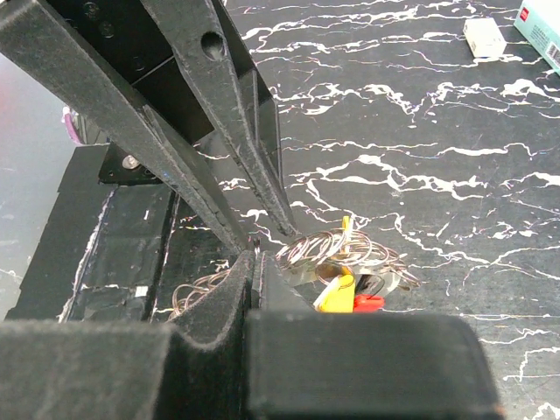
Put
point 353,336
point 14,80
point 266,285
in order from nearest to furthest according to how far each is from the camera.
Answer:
point 353,336
point 266,285
point 14,80

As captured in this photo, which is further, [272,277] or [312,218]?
[312,218]

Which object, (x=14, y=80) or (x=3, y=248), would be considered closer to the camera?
(x=3, y=248)

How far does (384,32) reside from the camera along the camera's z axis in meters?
0.487

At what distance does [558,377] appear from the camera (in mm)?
250

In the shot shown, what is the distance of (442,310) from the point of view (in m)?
0.282

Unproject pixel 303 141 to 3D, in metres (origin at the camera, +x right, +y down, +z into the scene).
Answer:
(0.024, -0.071, 0.394)

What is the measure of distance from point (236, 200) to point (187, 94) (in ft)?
0.618

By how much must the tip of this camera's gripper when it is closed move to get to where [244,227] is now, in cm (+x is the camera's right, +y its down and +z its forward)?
(-2.3, -0.4, 19.3)

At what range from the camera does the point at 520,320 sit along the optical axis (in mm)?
273

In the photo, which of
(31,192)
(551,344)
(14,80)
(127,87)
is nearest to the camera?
(127,87)

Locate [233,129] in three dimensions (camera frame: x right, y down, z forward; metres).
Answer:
(-0.018, -0.030, 0.144)

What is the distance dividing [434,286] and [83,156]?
14.77 inches

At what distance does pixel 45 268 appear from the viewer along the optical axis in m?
0.335

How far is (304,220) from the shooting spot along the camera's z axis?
339mm

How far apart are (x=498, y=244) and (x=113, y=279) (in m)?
0.324

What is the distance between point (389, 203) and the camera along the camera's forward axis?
1.116 feet

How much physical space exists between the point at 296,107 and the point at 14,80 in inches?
15.67

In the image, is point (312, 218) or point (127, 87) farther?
point (312, 218)

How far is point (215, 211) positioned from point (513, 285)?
9.86 inches

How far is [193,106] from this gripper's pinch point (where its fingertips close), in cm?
8.4

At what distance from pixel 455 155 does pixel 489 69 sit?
0.142 meters

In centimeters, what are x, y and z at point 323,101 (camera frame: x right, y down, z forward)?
(4.8, -12.2, 42.6)

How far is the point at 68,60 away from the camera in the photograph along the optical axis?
0.414ft

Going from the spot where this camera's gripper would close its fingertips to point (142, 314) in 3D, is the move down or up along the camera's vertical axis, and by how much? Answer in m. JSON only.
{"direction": "down", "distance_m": 0.066}

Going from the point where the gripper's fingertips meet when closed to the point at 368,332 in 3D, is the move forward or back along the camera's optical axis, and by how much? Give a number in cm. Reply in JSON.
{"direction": "back", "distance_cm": 11.6}

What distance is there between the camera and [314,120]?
409 mm
